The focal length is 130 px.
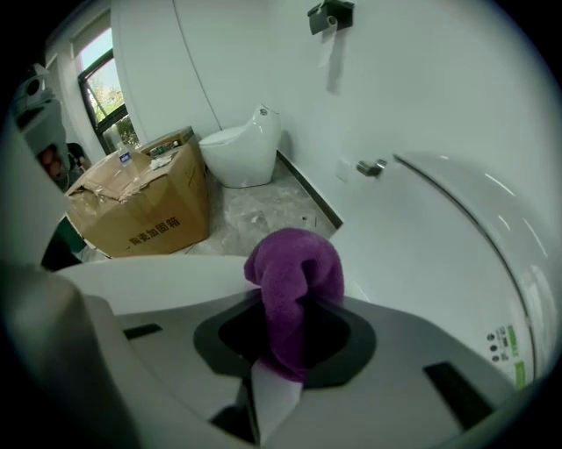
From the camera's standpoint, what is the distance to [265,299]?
0.254ft

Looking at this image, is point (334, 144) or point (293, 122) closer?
point (334, 144)

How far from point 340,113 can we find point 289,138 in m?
0.673

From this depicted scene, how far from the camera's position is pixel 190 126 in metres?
0.958

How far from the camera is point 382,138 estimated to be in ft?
1.144

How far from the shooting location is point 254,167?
95.3cm

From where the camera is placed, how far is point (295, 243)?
0.286 feet

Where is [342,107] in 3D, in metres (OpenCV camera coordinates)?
(0.254, -0.512, 0.438)

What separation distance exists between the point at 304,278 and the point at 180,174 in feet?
2.648

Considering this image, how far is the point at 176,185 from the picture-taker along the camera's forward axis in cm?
50.3

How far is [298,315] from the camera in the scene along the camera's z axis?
77 mm

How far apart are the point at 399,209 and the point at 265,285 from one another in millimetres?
167

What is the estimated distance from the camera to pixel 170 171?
47.3cm

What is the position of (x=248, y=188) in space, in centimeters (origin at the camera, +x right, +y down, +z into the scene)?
(-31.3, -30.8, 111.2)

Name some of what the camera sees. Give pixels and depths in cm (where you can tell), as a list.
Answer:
- cloth (294, 280): 7.7 cm
- lid (457, 254)

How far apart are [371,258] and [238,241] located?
73.7 centimetres

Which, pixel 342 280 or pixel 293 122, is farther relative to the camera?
pixel 293 122

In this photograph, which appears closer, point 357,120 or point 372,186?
point 372,186
